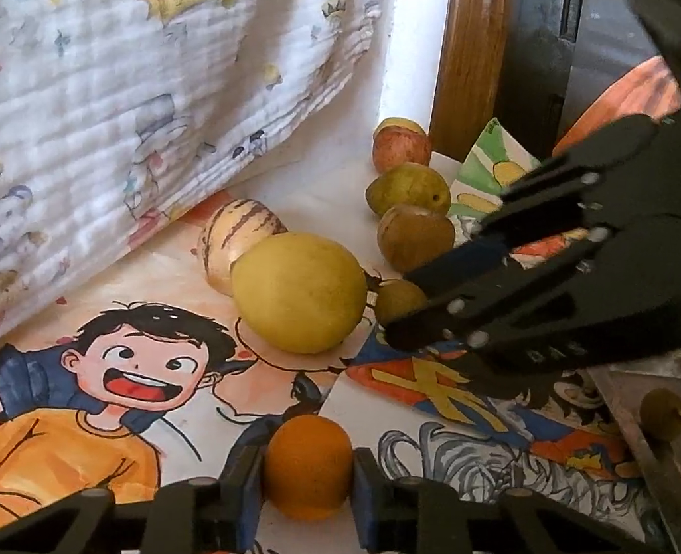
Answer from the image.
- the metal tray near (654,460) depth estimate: 177 mm
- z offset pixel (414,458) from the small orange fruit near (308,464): 46 mm
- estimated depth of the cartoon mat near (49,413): 164 mm
